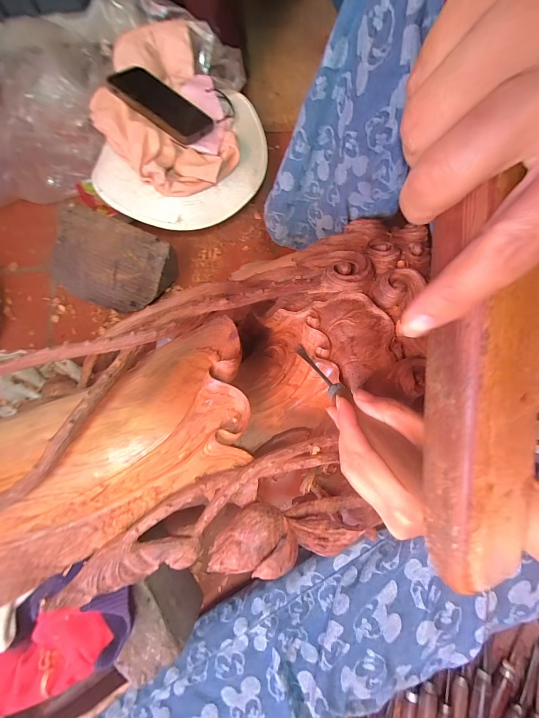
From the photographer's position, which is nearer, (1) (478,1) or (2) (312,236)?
(1) (478,1)

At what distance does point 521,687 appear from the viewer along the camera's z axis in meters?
0.394

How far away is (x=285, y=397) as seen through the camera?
1.006ft

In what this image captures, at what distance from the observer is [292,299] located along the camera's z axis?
0.324 m

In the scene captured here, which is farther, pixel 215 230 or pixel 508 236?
pixel 215 230

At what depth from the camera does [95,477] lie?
24.1 centimetres

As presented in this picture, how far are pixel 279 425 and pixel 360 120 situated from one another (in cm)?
28.6

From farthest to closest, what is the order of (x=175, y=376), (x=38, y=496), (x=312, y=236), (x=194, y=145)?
(x=194, y=145)
(x=312, y=236)
(x=175, y=376)
(x=38, y=496)

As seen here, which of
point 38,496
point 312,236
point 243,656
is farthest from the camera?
point 312,236

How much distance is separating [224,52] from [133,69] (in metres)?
0.171

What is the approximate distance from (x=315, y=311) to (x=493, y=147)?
0.739 ft

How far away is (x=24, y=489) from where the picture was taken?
206 millimetres

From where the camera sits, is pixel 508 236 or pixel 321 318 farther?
pixel 321 318

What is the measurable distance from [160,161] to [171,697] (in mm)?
691

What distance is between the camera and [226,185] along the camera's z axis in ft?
1.733

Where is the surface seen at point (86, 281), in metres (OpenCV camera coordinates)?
(-0.304, -0.129, 0.531)

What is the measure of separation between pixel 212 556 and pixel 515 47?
299 millimetres

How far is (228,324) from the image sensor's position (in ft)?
1.008

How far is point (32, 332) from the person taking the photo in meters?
0.537

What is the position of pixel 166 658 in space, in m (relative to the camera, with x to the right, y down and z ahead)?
(-0.100, 0.292, 0.311)

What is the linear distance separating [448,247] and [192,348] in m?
0.240

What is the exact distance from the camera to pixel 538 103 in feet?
0.275

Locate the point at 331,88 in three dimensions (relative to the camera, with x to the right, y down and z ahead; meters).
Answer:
(0.058, -0.256, 0.301)
